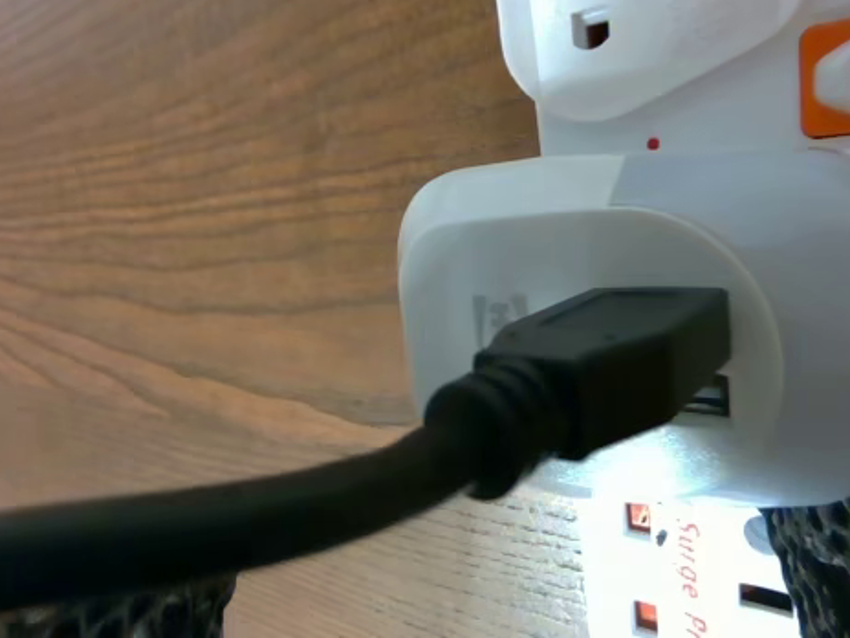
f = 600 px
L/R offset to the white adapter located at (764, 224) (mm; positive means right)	31
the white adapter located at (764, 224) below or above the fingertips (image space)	above
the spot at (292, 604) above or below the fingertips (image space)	below
